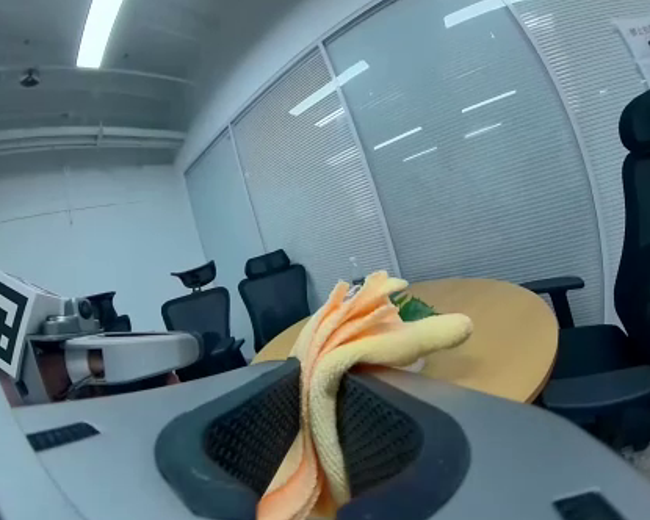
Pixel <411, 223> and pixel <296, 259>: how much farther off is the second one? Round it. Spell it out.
fifty-three centimetres
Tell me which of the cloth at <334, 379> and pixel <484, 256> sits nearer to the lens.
the cloth at <334, 379>
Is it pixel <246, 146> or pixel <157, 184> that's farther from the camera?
pixel <157, 184>
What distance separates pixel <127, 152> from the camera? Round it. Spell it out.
two hundred twenty-two centimetres
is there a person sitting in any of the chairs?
no, all the chairs are empty.
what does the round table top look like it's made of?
light wood or wood laminate
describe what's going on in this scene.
a soft yellow and orange cloth is bunched up at a dark gripper in the foreground. behind it there's a round table with some green leaves showing, and several black office chairs around the room. glass partitions with blinds run along one side, and a bright light strip hangs from the ceiling.
